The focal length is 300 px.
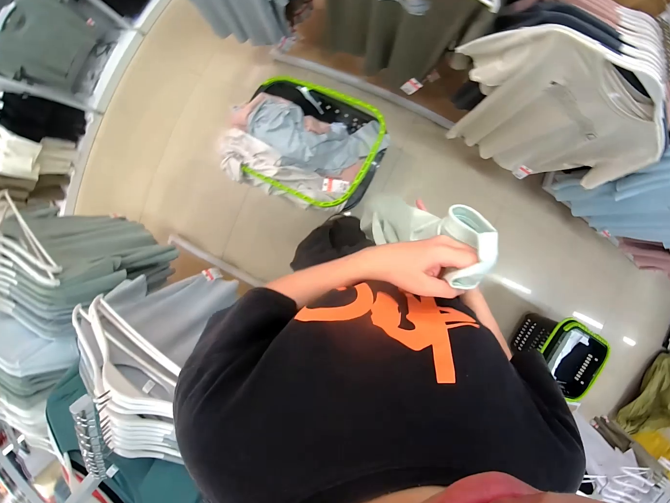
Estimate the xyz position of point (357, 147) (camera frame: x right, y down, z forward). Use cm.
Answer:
(8.0, -38.5, 106.7)

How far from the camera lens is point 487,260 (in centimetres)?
26.3

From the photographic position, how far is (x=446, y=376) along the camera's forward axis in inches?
8.82

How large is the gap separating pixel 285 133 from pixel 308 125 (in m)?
0.11

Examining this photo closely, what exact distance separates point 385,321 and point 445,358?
0.07 metres

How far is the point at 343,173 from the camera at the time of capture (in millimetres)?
1072

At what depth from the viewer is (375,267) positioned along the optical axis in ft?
1.05

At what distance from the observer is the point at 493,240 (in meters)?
0.27

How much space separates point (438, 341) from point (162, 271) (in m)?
1.04

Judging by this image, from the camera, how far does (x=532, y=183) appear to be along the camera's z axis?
53.94 inches

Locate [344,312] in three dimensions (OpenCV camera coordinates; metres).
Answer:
(0.009, 0.056, 0.276)

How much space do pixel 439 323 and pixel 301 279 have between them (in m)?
0.17

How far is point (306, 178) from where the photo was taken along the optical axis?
1.00 meters

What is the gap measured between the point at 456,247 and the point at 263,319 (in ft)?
0.67

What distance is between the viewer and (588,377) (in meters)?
1.12

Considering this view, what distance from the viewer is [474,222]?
31.9 centimetres

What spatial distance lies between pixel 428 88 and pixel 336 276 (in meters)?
1.16

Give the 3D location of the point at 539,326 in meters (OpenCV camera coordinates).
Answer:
(1.024, 0.393, 1.231)
